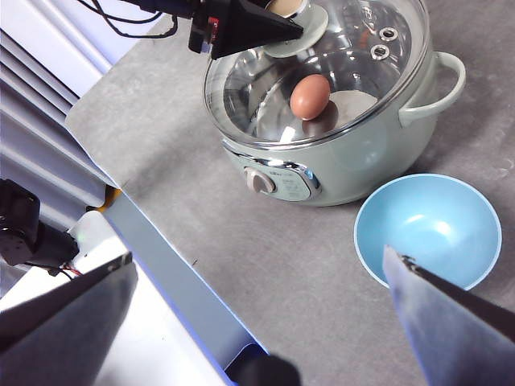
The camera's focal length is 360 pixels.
fingertips to the brown egg along approach axis (cm) = 31.5
gap fingertips the steamer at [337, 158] (cm) = 22.0
TCP centering move for the brown egg (cm; positive means left and up) = (-5.4, +2.2)
